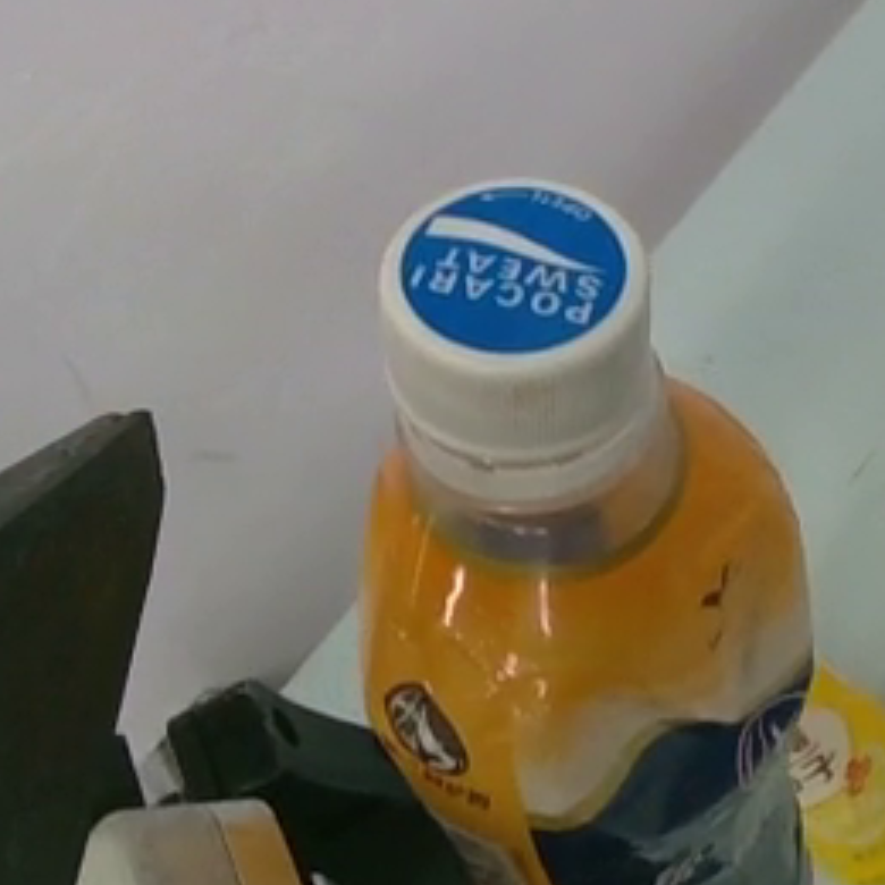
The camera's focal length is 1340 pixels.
[request] Measured against the yellow bottle at [873, 787], does the orange bottle at [583, 583] sit left or right in the frame?
[reply] left
[request] Is the cap at [525, 379] down or up from the yellow bottle at [873, 787], going by the image?
[reply] up
[request] Seen from the wrist camera, is moving the cap at [525, 379] toward the yellow bottle at [873, 787] a move to the right or to the left?
[reply] right
[request] Is the orange bottle at [583, 583] a place that the yellow bottle at [873, 787] reaches by moving closer to the camera or farther from the camera?
[reply] closer
[request] Is the cap at [525, 379] narrow enough for the jaws at an opening of 60 mm? (Y/N)
[reply] Y.
[request] quick depth q: does the yellow bottle at [873, 787] need to go farther from the cam or closer to the cam to get to the cap at [525, 379]?
[reply] closer
[request] To bring the yellow bottle at [873, 787] over to the orange bottle at [583, 583], does the robot need to move it down or up in the image?
[reply] up
